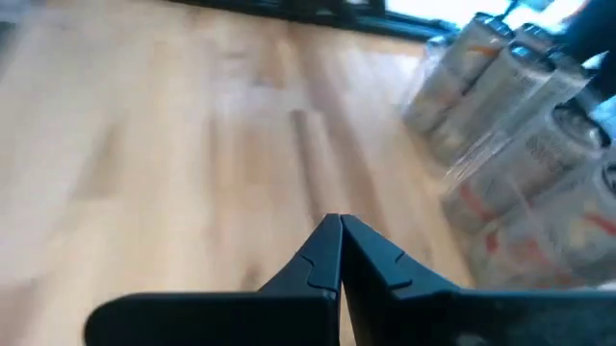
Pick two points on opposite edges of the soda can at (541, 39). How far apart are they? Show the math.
Real span ≈ 3.9 cm
Edge pixels: (518, 28), (554, 45)
Span in pixels = √((554 - 518)² + (45 - 28)²) = 40 px
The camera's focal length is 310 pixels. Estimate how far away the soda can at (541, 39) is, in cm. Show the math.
Depth = focal length × real span / span in pixels = 310 × 3.9 / 40 = 30.2 cm
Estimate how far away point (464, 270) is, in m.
0.340
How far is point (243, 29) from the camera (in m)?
0.488
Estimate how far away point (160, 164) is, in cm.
30.8
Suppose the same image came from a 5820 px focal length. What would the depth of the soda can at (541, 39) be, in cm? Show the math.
Depth = focal length × real span / span in pixels = 5820 × 3.9 / 40 = 567.5 cm
